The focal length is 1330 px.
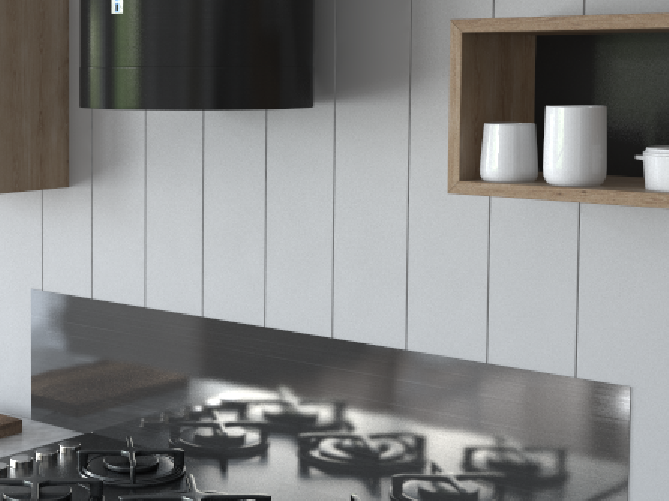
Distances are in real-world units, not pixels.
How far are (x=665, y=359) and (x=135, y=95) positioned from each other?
0.91m

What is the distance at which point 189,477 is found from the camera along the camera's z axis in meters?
2.45

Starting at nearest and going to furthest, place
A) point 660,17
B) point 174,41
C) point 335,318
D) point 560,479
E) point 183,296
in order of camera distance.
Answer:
point 660,17 < point 174,41 < point 560,479 < point 335,318 < point 183,296

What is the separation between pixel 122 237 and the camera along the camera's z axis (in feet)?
9.04

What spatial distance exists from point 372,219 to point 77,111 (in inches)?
29.9

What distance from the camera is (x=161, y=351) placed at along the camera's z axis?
2.72m

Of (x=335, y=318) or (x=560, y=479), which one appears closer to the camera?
(x=560, y=479)

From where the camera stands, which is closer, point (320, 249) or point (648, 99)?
point (648, 99)

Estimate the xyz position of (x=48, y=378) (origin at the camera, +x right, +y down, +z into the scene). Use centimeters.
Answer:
(-63, 29, 292)

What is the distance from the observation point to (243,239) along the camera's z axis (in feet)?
8.46

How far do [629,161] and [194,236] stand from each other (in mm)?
884

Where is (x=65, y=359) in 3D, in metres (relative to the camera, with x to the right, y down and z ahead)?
(-0.59, 0.24, 2.88)

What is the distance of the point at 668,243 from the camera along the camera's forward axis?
2.13 m

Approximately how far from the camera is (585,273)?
2210 mm

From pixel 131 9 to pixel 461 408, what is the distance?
2.89 ft

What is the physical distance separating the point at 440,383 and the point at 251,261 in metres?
0.44

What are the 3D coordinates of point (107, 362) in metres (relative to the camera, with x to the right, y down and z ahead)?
(-0.48, 0.24, 2.81)

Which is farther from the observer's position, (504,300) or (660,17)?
(504,300)

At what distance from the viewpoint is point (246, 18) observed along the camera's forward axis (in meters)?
2.14

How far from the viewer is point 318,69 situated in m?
2.44

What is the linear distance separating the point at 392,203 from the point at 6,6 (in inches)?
35.4

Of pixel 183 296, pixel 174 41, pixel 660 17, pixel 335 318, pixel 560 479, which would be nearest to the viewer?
pixel 660 17

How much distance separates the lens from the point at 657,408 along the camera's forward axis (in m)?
2.17
